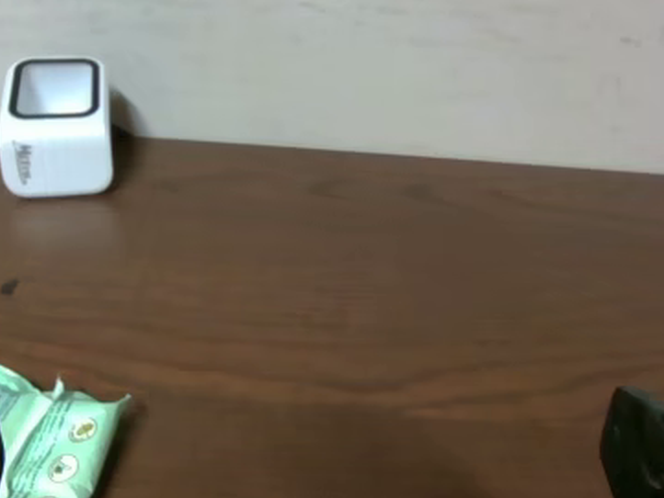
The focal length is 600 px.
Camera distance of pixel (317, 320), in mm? 383 millimeters
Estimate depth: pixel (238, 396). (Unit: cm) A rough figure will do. 32 centimeters
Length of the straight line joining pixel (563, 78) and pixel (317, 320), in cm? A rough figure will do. 36 centimeters
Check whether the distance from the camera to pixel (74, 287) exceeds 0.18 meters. yes
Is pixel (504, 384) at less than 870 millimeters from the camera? yes
